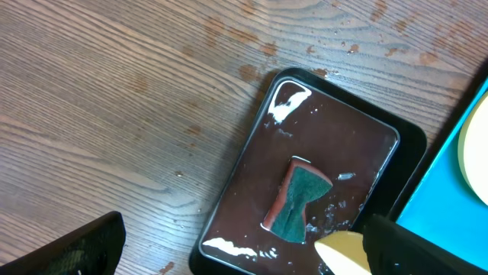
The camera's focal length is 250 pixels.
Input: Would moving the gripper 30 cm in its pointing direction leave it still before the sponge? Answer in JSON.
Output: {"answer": false}
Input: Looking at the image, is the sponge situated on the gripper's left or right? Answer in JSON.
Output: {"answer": "right"}
